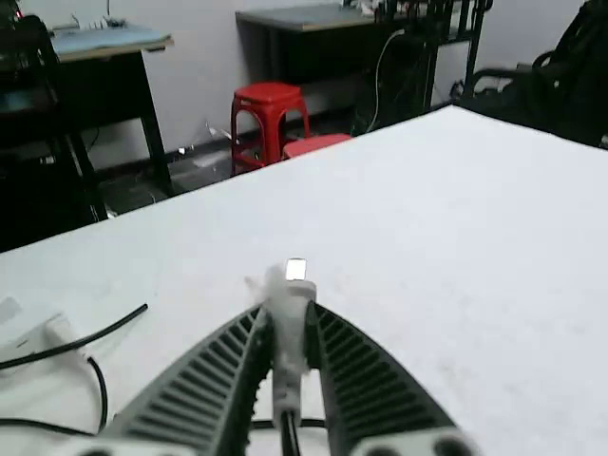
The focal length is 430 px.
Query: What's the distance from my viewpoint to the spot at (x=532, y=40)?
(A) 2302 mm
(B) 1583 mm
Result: (A)
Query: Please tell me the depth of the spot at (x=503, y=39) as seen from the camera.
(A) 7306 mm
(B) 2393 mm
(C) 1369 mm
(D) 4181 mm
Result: (B)
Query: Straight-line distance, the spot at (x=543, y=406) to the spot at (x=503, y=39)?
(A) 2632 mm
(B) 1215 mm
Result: (A)
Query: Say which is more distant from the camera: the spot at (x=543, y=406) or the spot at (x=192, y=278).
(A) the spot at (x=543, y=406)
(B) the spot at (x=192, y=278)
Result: (B)
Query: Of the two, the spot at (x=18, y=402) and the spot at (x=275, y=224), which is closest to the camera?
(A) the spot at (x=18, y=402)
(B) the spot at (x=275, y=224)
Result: (A)
